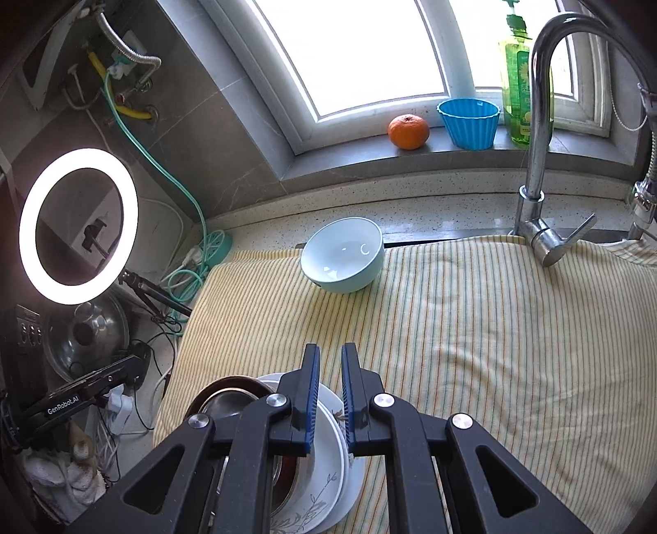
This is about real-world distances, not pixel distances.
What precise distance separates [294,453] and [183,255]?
2.294ft

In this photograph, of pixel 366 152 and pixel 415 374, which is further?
pixel 366 152

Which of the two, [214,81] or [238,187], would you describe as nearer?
[214,81]

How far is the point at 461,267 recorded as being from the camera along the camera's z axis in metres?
0.29

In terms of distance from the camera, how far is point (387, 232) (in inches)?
16.52

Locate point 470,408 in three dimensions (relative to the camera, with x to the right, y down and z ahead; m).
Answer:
(0.142, 0.123, 0.205)

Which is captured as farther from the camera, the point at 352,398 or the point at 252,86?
the point at 252,86

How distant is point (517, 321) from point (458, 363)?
8.6cm

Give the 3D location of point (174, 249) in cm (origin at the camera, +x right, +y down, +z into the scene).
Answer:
(-43.8, -10.0, 61.3)

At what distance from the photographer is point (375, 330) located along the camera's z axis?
0.961ft

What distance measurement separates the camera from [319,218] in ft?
1.68

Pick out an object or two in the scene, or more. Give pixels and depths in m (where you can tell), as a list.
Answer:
- white plates (328, 464): 0.197 m
- faucet (538, 164)
- pale blue bowl (343, 261): 0.342 m

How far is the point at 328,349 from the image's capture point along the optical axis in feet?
0.99

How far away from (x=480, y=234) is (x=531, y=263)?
10.3cm

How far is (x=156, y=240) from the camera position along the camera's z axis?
56.1cm

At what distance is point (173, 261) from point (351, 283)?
563 mm

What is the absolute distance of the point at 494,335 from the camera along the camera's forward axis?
0.23m

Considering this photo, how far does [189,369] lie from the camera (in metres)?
0.38
